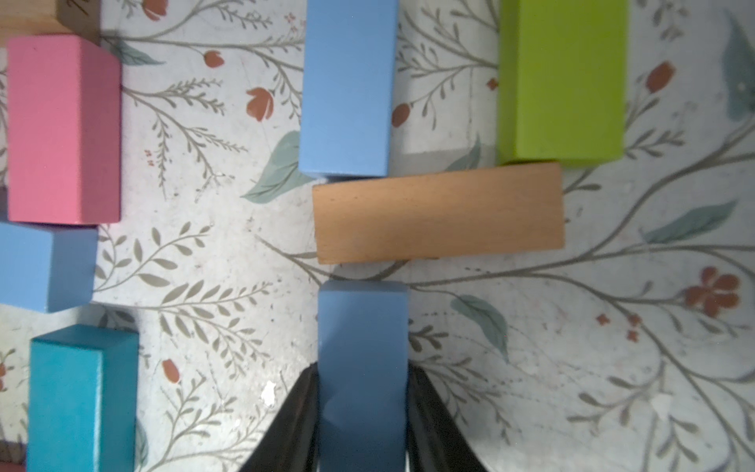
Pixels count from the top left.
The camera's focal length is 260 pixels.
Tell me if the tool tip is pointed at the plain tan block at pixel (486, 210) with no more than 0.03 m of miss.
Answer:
no
